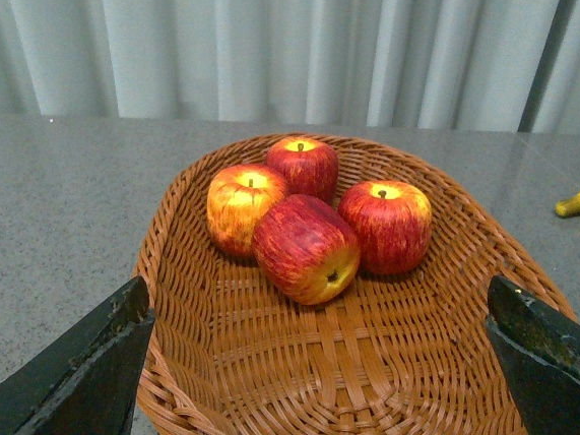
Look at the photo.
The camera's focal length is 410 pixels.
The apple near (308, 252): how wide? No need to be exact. The real-world width of the apple near (308, 252) is close to 74 millimeters.
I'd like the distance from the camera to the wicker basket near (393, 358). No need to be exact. Seen from the camera, the wicker basket near (393, 358) lies at a depth of 251 millimeters.
